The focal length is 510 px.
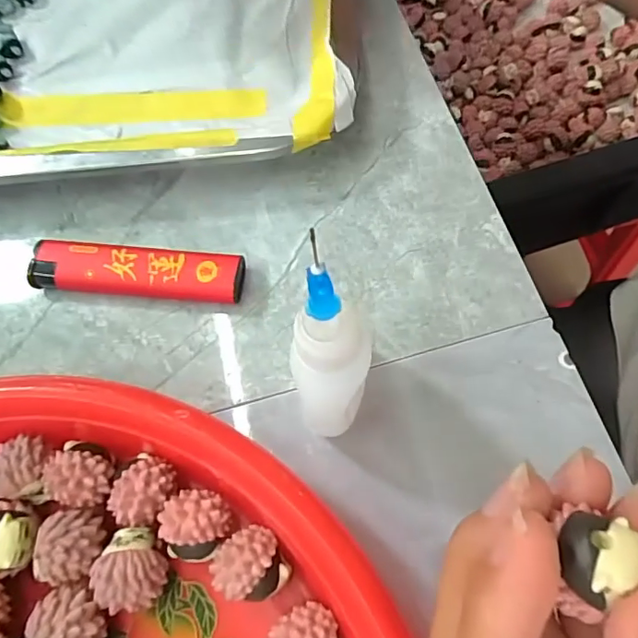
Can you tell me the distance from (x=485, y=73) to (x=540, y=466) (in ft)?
1.58

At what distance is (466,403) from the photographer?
0.17 metres

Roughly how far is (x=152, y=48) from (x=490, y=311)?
7.43 inches

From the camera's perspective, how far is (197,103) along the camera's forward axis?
0.22m

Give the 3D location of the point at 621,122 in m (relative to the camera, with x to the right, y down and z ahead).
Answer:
(0.289, -0.188, 0.489)

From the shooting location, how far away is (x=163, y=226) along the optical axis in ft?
0.67

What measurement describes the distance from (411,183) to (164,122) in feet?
0.36

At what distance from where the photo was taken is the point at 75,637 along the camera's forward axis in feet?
0.44

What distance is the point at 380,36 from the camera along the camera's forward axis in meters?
0.23

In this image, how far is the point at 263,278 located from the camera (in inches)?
7.50

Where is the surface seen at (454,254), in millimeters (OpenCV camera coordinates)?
(50, -24, 189)

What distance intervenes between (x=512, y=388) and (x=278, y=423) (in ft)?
0.26

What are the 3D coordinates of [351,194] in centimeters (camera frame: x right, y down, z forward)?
(1.3, -4.9, 20.2)

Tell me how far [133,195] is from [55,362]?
73 mm

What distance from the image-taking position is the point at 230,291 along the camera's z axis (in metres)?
0.18

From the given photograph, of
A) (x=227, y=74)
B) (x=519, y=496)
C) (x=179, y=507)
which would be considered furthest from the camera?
(x=227, y=74)

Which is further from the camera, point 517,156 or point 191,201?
point 517,156

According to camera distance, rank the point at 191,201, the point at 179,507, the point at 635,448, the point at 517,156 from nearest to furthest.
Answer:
the point at 179,507 < the point at 191,201 < the point at 635,448 < the point at 517,156

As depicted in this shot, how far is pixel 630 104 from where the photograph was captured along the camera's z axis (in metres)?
0.51

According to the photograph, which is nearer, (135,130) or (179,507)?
(179,507)

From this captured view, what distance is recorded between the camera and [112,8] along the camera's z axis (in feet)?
0.80

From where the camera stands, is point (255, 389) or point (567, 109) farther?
point (567, 109)

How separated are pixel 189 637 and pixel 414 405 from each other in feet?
0.32
